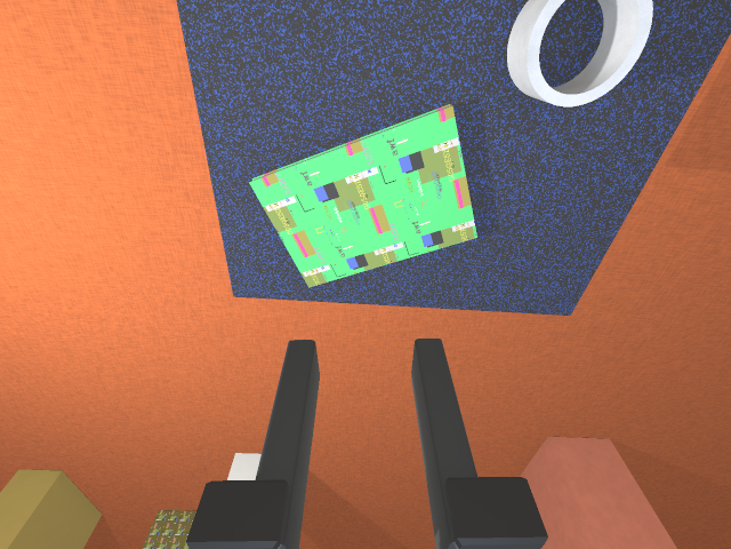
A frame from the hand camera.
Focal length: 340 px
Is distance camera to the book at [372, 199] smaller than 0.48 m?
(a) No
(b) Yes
(b)
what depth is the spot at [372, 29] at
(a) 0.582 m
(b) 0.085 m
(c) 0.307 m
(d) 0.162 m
(c)
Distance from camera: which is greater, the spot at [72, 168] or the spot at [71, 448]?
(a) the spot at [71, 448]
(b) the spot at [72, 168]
(a)
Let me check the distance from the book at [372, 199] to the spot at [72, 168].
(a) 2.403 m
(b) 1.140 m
(b)
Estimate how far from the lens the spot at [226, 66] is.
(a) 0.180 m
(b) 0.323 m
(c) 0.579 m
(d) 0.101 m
(b)
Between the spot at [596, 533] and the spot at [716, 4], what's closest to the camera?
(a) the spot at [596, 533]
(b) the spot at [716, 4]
(b)
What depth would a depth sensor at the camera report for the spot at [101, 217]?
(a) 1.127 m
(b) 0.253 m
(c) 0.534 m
(a)
